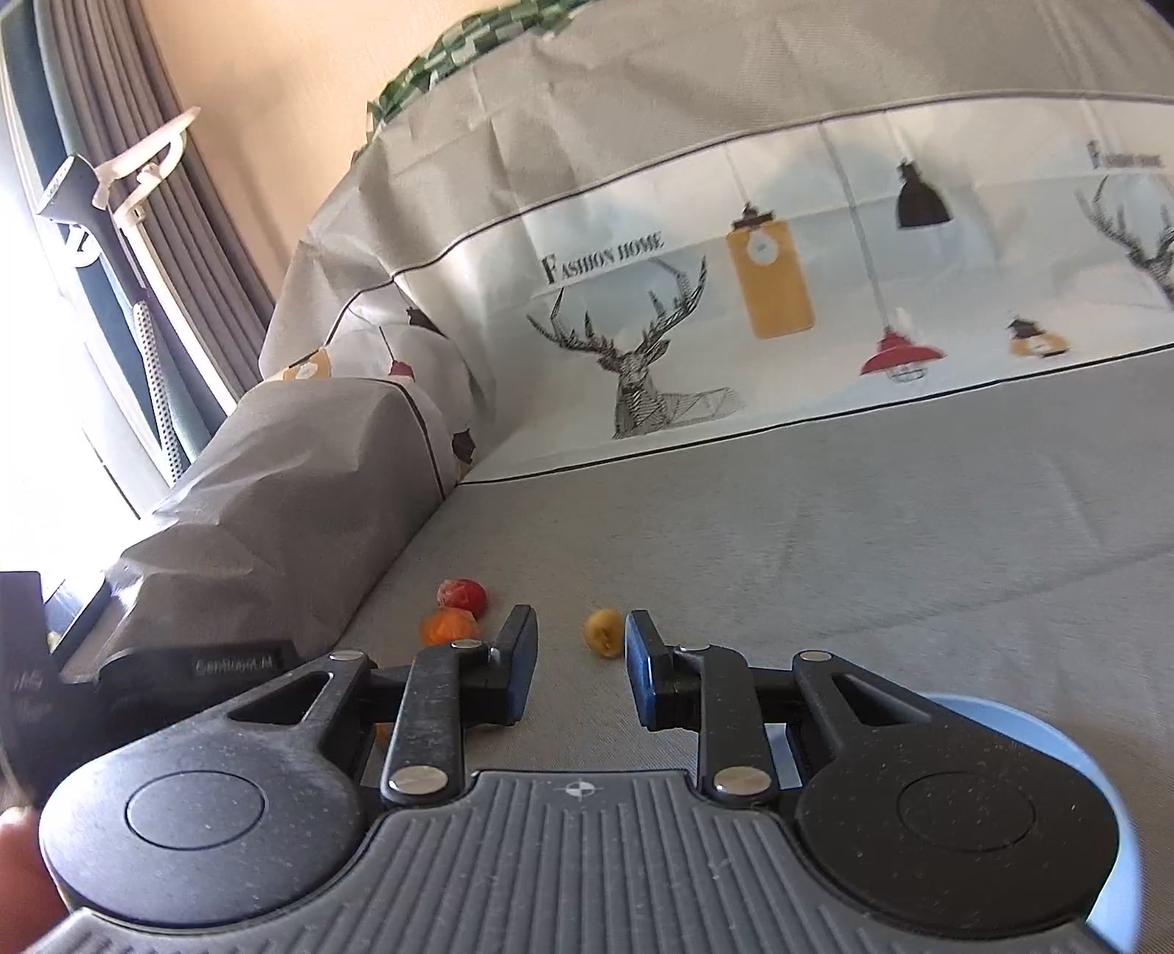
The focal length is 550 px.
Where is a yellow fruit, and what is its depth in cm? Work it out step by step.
Location: (602, 630)
Edges: (603, 608), (603, 657)
Apparent size = 657 - 608 = 49 px
Real size ≈ 2.8 cm
Distance = focal length × real size / apparent size = 550 × 2.8 / 49 = 31.4 cm
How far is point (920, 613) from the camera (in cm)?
23.8
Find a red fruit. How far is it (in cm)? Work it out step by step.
Location: (461, 593)
Edges: (439, 587), (488, 602)
Apparent size = √((488 - 439)² + (602 - 587)²) = 51 px
Real size ≈ 3.6 cm
Distance = focal length × real size / apparent size = 550 × 3.6 / 51 = 38.8 cm
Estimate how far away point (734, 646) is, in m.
0.28
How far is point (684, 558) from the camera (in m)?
0.35
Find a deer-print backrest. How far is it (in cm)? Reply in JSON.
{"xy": [734, 330], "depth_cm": 49.9}
